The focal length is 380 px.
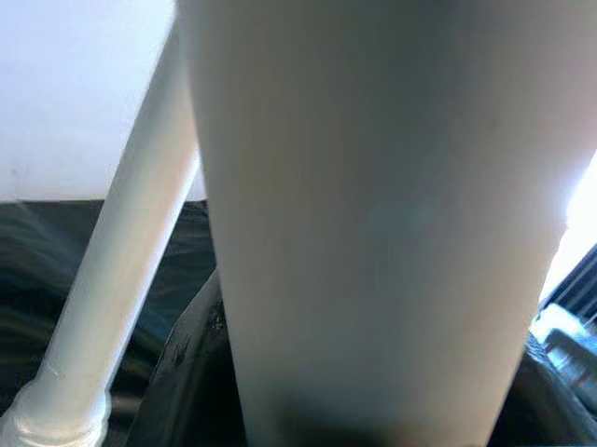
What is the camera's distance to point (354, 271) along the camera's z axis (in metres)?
0.049

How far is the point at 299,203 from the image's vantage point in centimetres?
4.8

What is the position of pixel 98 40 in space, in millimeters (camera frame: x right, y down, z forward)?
(-221, -197, 399)

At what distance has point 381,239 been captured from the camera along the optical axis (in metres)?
0.047

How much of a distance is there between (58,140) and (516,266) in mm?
488

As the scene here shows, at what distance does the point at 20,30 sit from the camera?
0.342 m

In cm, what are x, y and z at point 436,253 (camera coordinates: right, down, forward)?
(1.7, 0.4, 4.7)

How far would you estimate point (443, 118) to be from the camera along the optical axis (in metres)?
0.041

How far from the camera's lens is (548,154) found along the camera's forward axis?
45mm

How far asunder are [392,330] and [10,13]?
43.9 centimetres

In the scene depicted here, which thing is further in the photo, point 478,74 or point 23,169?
point 23,169

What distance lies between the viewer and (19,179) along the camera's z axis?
40.3cm

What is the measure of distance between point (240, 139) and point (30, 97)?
1.439 feet

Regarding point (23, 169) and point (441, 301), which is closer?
point (441, 301)

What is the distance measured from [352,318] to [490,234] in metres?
0.021

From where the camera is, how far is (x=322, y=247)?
49 millimetres

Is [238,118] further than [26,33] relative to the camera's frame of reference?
No

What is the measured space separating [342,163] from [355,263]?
0.013 metres

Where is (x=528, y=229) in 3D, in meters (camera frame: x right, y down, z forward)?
(0.029, 0.001, 0.049)

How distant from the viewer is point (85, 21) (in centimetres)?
38.0
